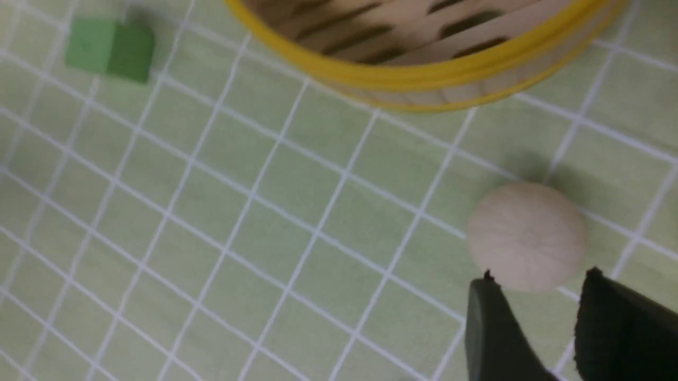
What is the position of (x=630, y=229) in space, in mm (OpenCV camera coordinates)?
(138, 15, 236)

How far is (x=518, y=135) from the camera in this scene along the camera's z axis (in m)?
0.254

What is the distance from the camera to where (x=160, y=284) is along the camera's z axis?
12.46 inches

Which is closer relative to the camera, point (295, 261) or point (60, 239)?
point (295, 261)

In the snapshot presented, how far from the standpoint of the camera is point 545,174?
0.249m

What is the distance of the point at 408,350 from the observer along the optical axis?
0.873ft

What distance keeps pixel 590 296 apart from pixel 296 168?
205 mm

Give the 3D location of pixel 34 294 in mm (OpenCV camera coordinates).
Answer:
(-228, 69, 349)

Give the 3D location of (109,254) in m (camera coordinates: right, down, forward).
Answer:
(-0.164, 0.038, 0.330)

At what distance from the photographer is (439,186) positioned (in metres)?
0.266

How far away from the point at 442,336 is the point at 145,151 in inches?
8.87

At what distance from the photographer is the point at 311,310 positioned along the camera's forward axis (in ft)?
0.929

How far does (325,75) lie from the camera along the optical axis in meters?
0.220

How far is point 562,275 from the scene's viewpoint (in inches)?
8.65

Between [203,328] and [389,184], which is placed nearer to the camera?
[389,184]

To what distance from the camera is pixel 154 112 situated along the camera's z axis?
324 millimetres

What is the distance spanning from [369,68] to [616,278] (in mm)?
158

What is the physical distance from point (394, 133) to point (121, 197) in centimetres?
19.3

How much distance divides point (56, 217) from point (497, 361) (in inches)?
14.01

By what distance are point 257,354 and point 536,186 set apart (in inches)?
7.40

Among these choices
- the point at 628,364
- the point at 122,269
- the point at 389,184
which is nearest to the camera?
the point at 628,364

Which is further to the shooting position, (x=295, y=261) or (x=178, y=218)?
(x=178, y=218)

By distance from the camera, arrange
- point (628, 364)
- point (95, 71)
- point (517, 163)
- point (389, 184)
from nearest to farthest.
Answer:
point (628, 364)
point (517, 163)
point (389, 184)
point (95, 71)
